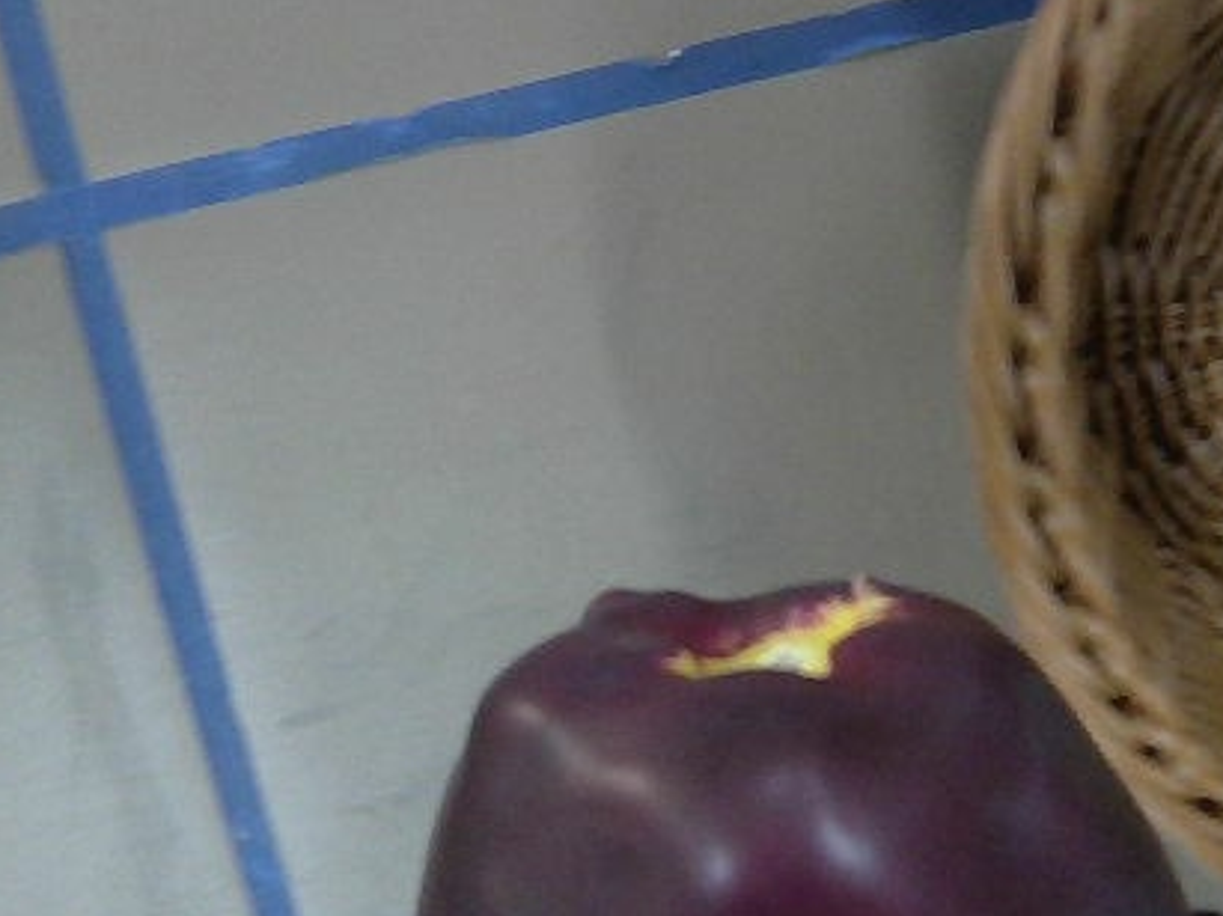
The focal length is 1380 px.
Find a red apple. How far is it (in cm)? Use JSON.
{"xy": [798, 902], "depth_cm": 11.3}
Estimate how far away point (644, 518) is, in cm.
30.3
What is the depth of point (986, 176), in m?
0.227
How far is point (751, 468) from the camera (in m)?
0.301
